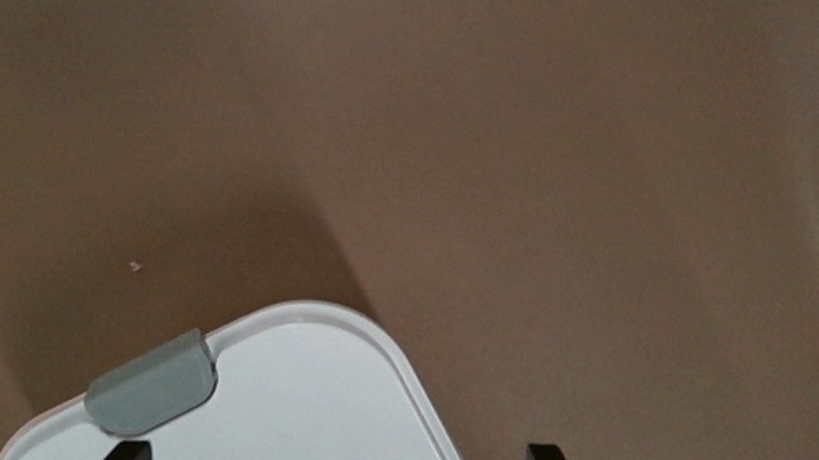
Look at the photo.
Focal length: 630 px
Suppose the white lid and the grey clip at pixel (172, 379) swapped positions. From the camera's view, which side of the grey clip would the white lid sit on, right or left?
left
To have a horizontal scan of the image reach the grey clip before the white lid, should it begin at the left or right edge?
left
